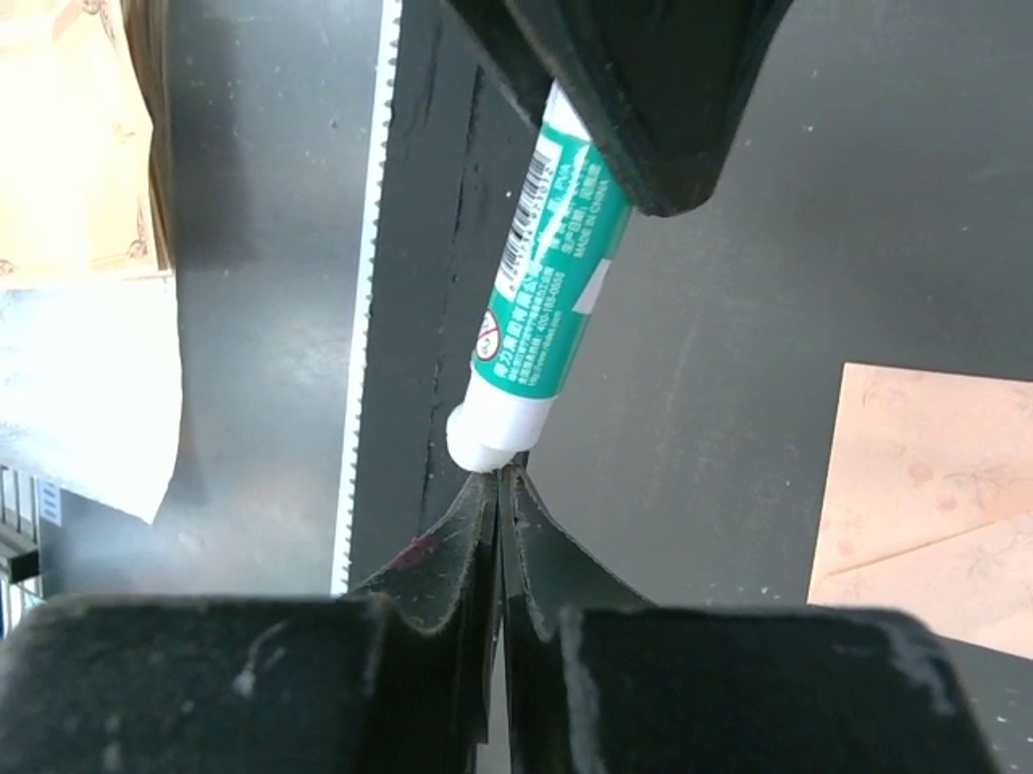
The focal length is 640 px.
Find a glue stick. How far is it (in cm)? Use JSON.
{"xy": [572, 208], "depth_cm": 10.2}
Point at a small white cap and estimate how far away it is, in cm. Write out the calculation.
Location: (472, 455)
Edges: (448, 424), (497, 468)
Span in the image = √((497 - 448)² + (468 - 424)²) = 66 px
Real span ≈ 1.4 cm
Depth = focal length × real span / span in the image = 640 × 1.4 / 66 = 13.6 cm
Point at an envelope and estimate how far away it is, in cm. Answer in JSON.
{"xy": [927, 508], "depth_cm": 26.1}
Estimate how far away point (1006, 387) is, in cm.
24.3
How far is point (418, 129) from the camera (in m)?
0.344
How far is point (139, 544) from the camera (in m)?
0.543
